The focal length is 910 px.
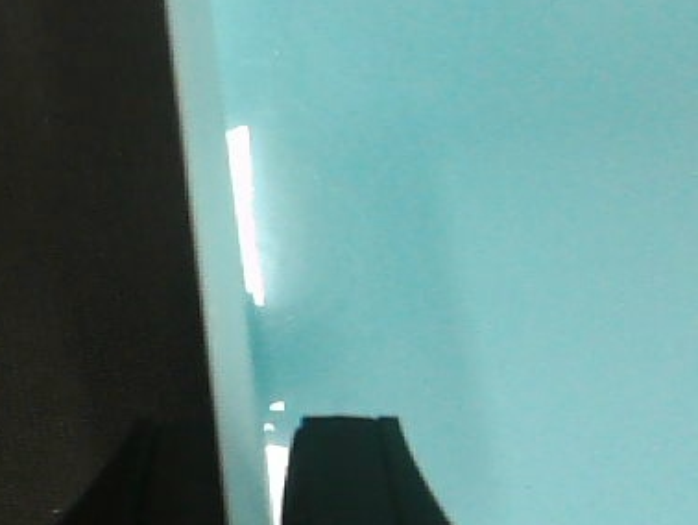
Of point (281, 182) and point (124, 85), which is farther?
point (124, 85)

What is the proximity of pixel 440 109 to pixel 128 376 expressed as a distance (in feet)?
0.329

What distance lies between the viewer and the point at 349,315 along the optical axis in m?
0.195

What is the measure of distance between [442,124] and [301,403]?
2.60 inches

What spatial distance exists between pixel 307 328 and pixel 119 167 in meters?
0.067

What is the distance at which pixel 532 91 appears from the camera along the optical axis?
0.199 meters

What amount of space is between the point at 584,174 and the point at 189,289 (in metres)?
0.094

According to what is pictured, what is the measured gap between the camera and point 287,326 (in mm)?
194

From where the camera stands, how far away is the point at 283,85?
0.196m

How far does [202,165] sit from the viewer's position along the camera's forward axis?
18.0cm

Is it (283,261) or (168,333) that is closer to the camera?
(283,261)

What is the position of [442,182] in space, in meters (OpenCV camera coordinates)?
(0.020, -0.017, 0.197)

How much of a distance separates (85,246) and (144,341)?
28 mm

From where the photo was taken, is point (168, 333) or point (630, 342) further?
point (168, 333)

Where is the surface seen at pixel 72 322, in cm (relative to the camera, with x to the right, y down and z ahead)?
(-7.0, 1.5, 22.8)

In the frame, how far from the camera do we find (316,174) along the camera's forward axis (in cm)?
19.8

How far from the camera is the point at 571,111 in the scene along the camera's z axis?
0.200 meters

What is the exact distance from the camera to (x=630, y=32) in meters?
0.202

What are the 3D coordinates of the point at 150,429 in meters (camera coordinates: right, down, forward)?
(-0.023, 0.020, 0.107)

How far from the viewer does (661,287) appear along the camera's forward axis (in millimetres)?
202

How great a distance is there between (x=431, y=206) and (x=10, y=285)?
0.365 feet
